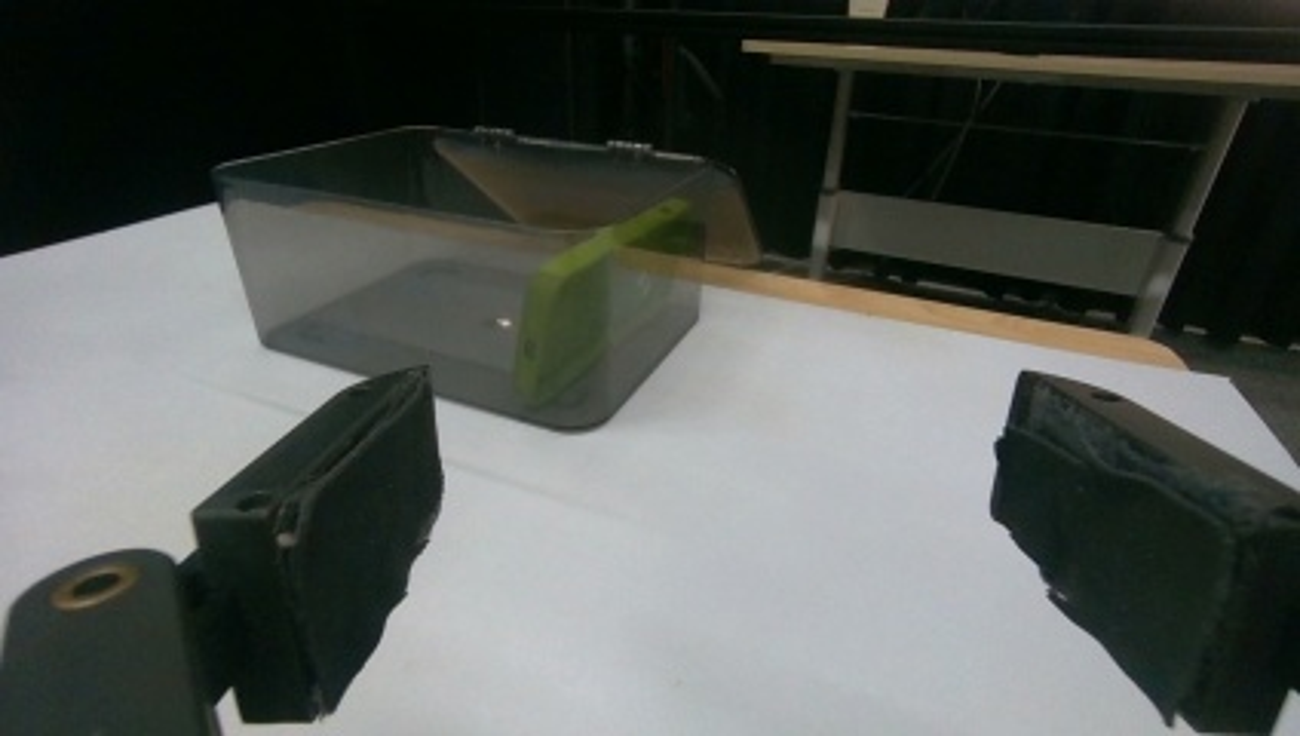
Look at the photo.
### Before I pick it up, is the box @ (485, 253) wider than 0.48 m?
1: Yes 2: No
2: No

### What's the distance from my viewpoint to the box @ (485, 253)?
1: 0.949 m 2: 0.285 m 3: 0.156 m 4: 0.520 m
2: 0.285 m

